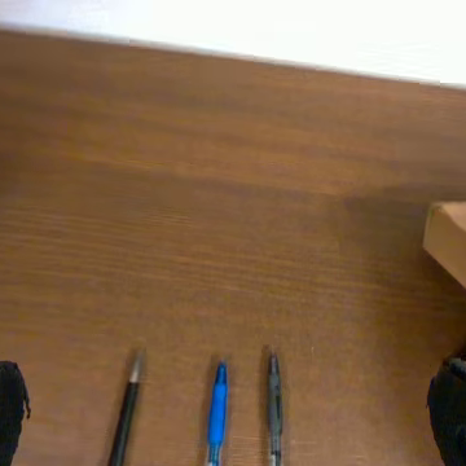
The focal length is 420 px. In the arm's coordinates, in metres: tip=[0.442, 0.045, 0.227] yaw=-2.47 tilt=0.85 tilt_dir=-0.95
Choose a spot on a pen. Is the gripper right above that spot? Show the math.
Pen: at (220, 387)
Where the gripper would land: (212, 399)
Error right in the picture ~ 0.005 m
Error up in the picture ~ 0.008 m
Picture right, in the arm's axes = (cos(yaw), sin(yaw)) = (cos(-2.47), sin(-2.47)) = (-0.783, -0.622)
Picture up, in the arm's axes = (-sin(yaw), cos(yaw)) = (0.622, -0.783)
Move = error right * picture right + error up * picture up = 0.005 * (-0.783, -0.622) + 0.008 * (0.622, -0.783) = (0.001, -0.009) m
Target = tip + move = (0.442, 0.045) + (0.001, -0.009) = (0.443, 0.036) m
Distance to move = sqrt(0.001**2 + (-0.009)**2) = 0.009 m
Lined up (within 0.02 m)? 0.009 < 0.02, so yes
